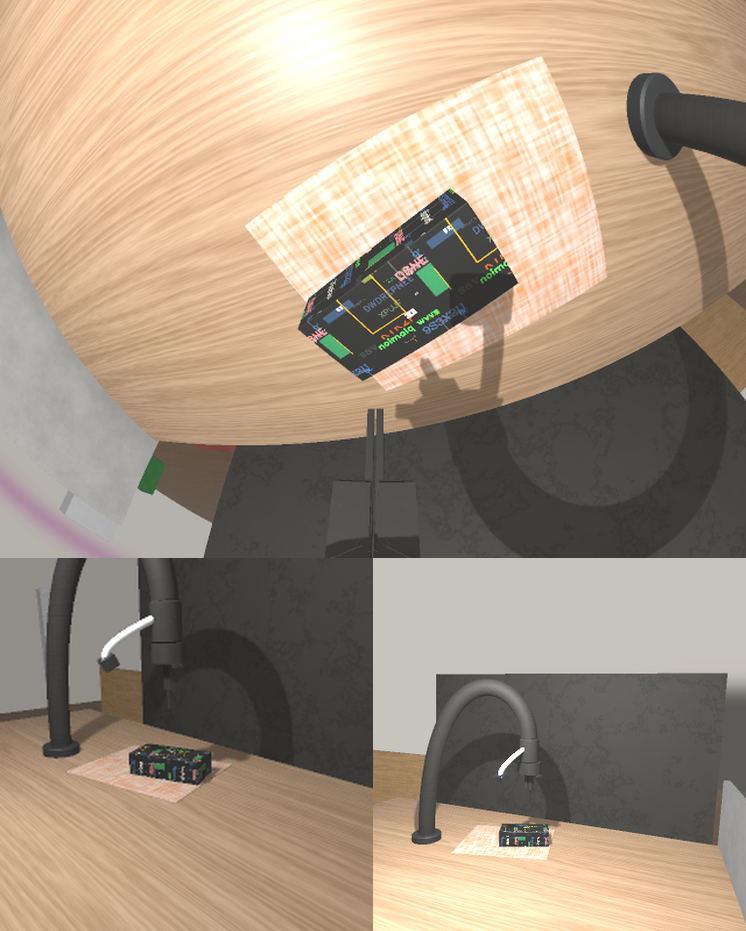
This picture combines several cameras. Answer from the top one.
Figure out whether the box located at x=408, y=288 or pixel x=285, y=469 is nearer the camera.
The box located at x=408, y=288 is nearer the lens.

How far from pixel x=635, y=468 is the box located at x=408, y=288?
Just about 64.2 cm.

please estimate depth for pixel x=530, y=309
The camera is 27.2 cm from pixel x=530, y=309.

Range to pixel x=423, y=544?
About 39.3 cm.

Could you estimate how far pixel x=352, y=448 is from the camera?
Looks like 64.8 cm.

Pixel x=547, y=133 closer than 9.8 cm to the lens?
Nope

